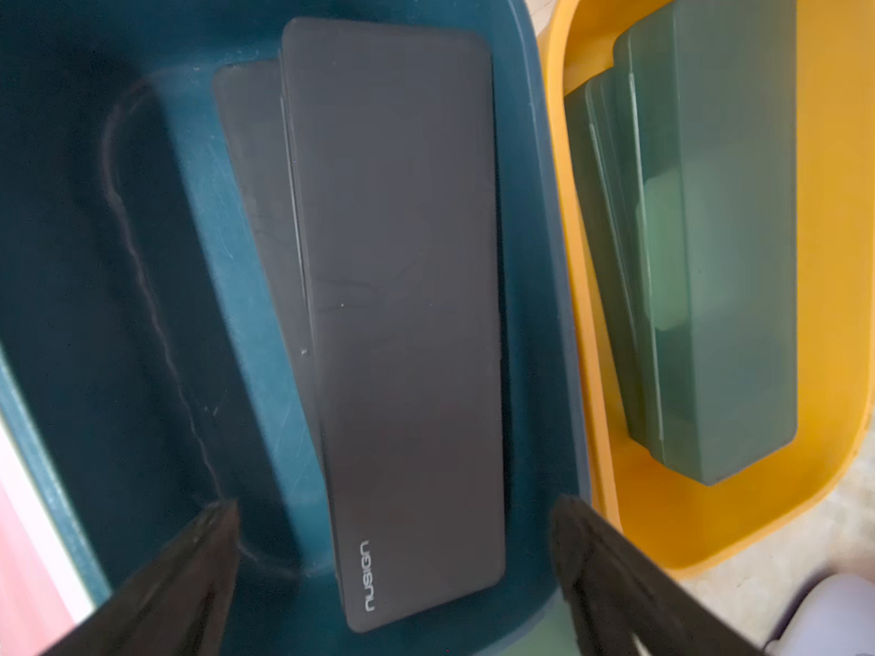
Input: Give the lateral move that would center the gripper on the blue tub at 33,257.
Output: left 105 mm
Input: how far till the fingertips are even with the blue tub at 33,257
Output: 40 mm
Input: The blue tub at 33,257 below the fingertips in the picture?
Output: no
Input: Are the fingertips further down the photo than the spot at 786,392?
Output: yes
